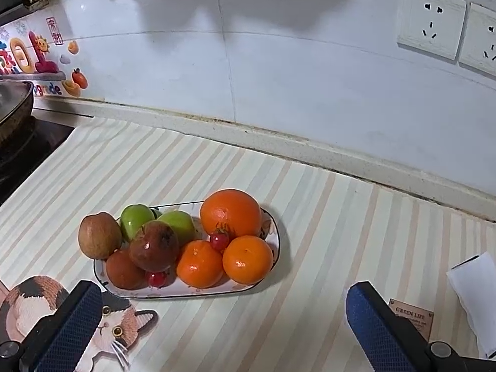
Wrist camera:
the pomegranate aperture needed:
62 mm
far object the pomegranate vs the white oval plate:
the white oval plate
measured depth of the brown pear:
399 mm
